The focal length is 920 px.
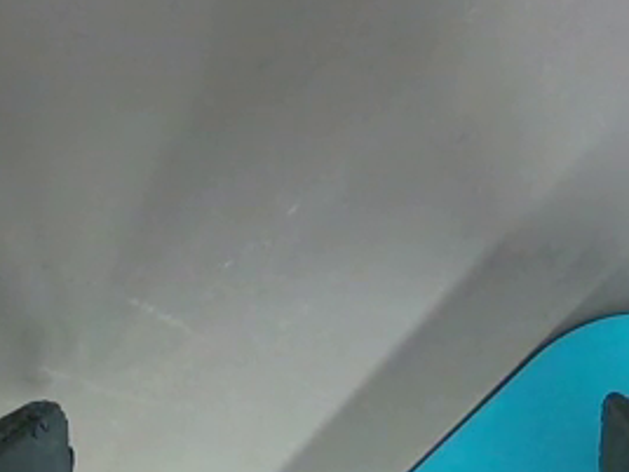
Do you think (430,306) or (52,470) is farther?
(430,306)

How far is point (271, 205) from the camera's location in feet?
0.476

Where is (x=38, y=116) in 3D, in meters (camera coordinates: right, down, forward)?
(-0.038, -0.017, 0.129)

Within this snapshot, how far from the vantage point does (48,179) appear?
13.5 cm

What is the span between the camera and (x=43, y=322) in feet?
0.485

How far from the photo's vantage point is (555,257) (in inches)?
6.45

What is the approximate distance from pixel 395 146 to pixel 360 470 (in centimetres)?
7.3

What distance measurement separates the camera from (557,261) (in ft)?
0.541

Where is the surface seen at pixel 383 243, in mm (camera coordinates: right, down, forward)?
(12, 1, 154)

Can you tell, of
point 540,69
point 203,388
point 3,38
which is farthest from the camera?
point 203,388

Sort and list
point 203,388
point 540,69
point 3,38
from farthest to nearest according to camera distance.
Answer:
point 203,388 → point 540,69 → point 3,38

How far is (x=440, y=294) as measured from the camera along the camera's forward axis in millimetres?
163

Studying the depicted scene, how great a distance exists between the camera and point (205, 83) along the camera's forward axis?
0.132m

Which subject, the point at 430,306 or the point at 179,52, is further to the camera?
the point at 430,306

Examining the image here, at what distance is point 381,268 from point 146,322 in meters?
0.041

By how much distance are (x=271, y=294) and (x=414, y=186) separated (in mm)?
30

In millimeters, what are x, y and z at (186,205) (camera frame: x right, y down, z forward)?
(-20, -5, 142)

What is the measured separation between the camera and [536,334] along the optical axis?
173 millimetres

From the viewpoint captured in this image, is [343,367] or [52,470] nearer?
[52,470]

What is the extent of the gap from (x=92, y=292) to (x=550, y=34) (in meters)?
0.081

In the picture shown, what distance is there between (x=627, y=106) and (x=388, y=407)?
7.0 centimetres

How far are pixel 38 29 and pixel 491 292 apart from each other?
0.089 m

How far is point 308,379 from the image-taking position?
0.548 ft
